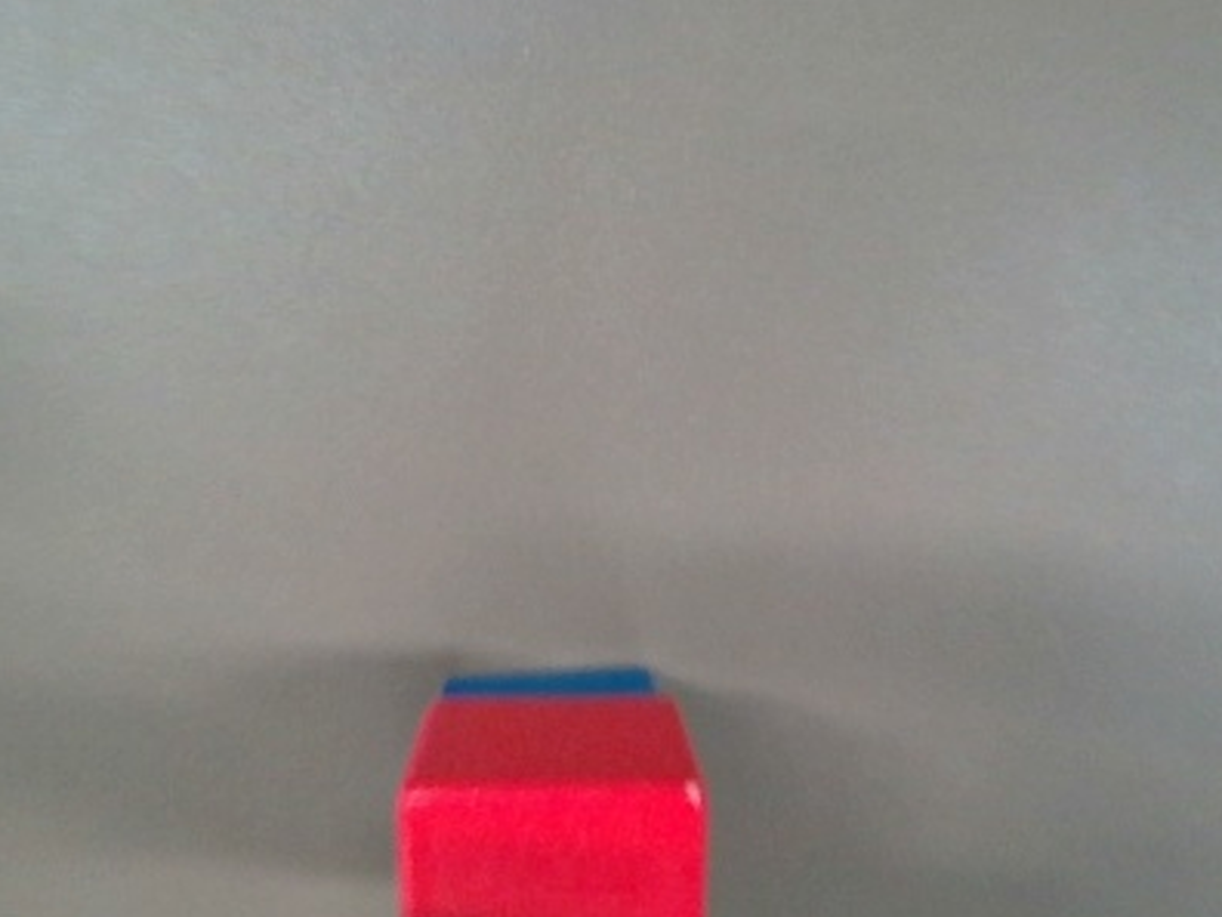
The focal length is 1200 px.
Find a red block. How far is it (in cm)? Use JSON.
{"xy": [553, 813], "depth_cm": 20.5}
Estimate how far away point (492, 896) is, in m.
0.21
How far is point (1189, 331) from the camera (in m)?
0.28
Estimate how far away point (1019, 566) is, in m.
0.29
